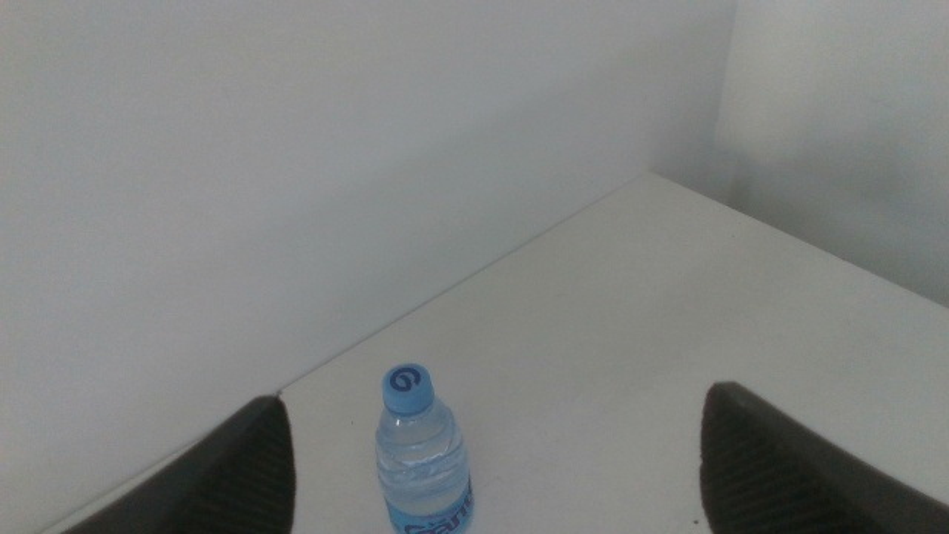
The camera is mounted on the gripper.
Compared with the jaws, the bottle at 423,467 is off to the left.
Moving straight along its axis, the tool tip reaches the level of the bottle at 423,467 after 0.26 metres.
